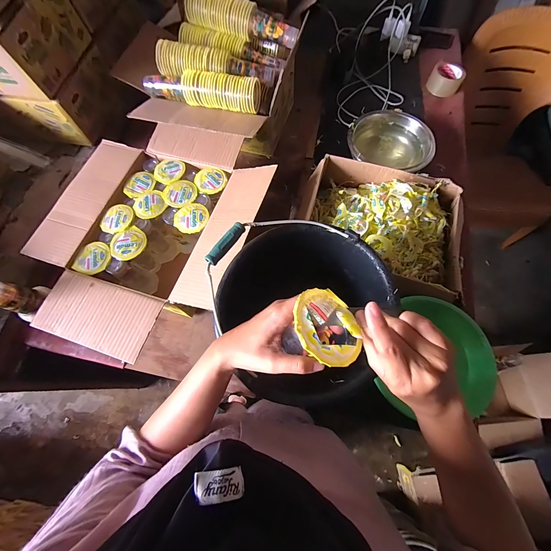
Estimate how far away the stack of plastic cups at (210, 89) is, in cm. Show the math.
Edge pixels: (143, 80), (262, 97)
Real span ≈ 30.1 cm
Span in the image = √((262 - 143)² + (97 - 80)²) = 120 px
Focal length ≈ 260 px
Depth = focal length × real span / span in the image = 260 × 30.1 / 120 = 65.2 cm
